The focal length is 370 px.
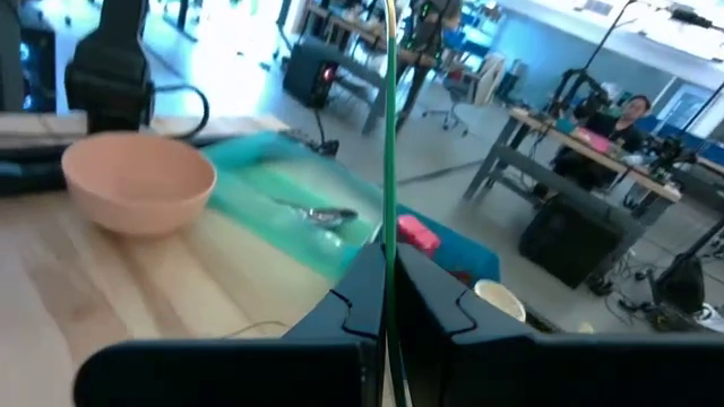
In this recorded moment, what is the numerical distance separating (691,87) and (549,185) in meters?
2.932

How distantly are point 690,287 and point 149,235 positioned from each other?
3443 millimetres

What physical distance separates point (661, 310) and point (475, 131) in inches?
112.02

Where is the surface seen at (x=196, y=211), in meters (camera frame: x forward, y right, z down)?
(0.420, -0.189, 0.012)

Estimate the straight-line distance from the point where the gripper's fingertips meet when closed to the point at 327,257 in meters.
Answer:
0.370

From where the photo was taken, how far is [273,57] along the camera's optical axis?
4.413 metres

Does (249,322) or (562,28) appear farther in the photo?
(562,28)

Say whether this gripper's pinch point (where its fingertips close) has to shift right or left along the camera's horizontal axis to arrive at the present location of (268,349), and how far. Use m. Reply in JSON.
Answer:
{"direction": "left", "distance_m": 0.019}

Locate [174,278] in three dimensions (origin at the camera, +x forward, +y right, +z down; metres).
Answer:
(0.391, -0.199, 0.082)

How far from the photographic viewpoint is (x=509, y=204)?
3542 mm

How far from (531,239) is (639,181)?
30.02 inches

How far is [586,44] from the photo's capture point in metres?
4.531

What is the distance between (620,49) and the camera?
440.1 centimetres

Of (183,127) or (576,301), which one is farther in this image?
(576,301)

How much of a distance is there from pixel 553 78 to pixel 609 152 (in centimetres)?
267.7

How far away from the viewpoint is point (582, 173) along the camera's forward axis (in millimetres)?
3129

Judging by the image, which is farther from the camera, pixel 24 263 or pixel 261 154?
pixel 261 154

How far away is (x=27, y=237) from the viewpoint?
1.196ft

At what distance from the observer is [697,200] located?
317.0 centimetres

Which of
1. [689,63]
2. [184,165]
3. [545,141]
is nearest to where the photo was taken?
[184,165]

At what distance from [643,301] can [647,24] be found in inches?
133.45

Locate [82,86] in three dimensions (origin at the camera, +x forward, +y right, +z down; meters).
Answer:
(0.395, -0.303, -0.124)

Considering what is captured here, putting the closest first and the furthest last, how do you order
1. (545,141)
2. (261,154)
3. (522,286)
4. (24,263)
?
(24,263)
(261,154)
(522,286)
(545,141)

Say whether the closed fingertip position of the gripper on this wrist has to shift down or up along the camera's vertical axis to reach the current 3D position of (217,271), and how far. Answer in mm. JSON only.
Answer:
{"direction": "down", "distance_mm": 62}

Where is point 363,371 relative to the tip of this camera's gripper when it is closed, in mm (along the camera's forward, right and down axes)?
(-72, -10, -1)

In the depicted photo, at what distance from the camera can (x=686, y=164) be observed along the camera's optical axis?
330.3cm

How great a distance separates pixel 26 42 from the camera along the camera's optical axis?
161.5cm
